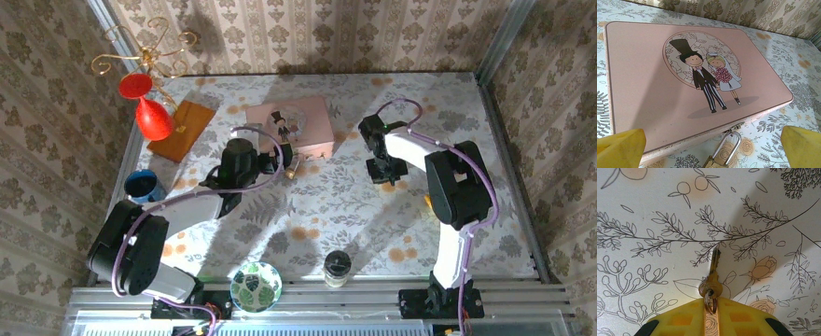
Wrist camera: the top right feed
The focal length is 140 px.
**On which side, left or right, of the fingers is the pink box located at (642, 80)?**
To line up with the pink box located at (642, 80), the gripper must shift left.

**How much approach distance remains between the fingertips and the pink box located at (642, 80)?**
Only counting the approach direction, the pink box located at (642, 80) is forward of the fingertip plane by 0.062 m.

